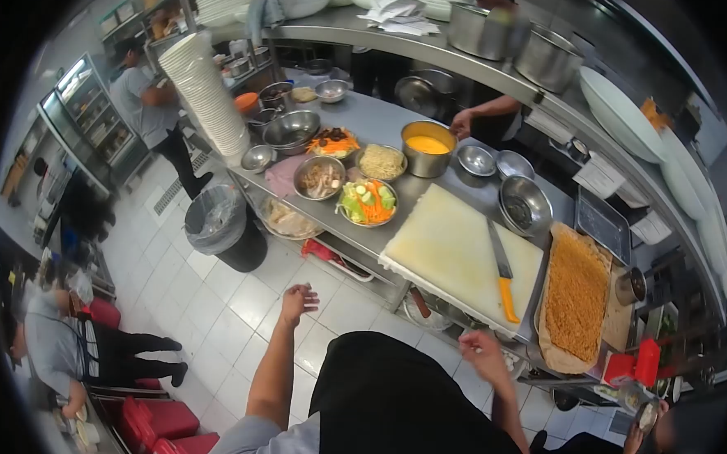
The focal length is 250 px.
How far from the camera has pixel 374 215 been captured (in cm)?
71.5

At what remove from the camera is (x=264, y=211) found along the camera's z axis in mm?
1009

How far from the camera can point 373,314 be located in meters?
1.462

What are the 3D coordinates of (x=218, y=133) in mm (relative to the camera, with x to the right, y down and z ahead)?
(-507, -336, 732)

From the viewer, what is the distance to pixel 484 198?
2.706 ft

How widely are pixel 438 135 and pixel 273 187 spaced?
0.609 metres

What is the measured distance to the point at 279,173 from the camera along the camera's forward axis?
2.819 ft

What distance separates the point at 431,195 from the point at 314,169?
1.272ft

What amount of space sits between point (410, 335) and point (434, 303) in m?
0.474

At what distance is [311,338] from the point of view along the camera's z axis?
136.9 cm

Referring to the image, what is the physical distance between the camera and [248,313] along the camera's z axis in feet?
4.626

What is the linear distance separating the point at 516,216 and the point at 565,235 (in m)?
0.236

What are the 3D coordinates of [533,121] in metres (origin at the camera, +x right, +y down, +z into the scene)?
(0.275, -0.181, 0.318)

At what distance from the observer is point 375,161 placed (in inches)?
30.61

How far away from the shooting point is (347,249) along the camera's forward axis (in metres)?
1.071

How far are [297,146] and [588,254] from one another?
1.194 m

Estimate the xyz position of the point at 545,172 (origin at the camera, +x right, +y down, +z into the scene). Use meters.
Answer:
(1.320, -0.436, 1.466)

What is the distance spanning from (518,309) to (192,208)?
1.572 m
